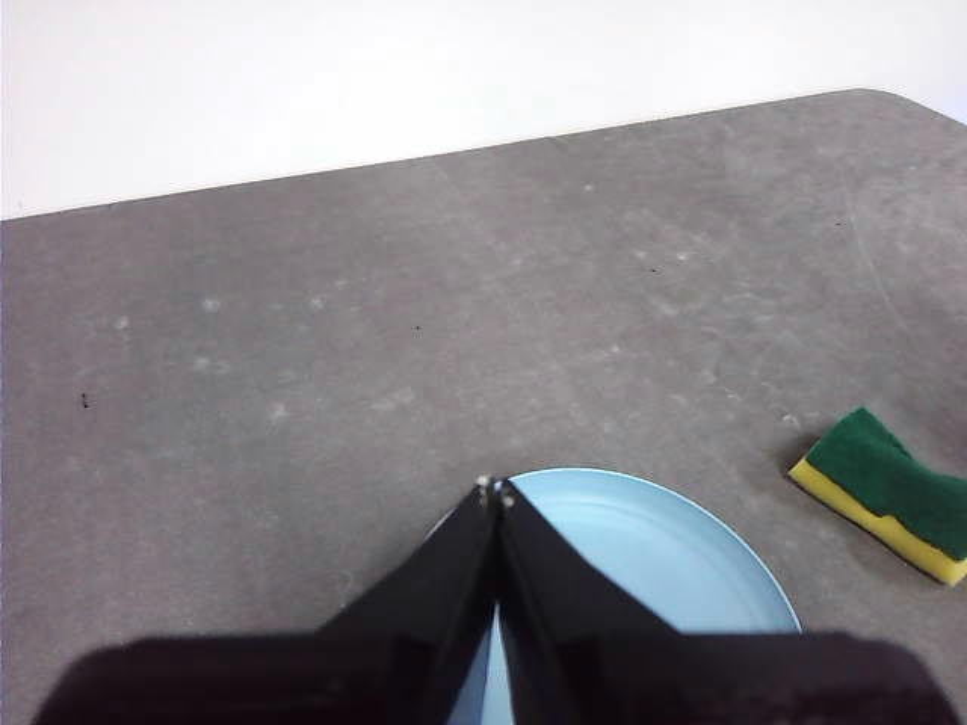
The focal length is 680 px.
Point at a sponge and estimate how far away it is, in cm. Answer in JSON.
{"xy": [861, 472], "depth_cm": 42.1}
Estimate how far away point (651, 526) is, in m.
0.40
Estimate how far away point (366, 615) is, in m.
0.08
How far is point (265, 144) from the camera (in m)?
0.70
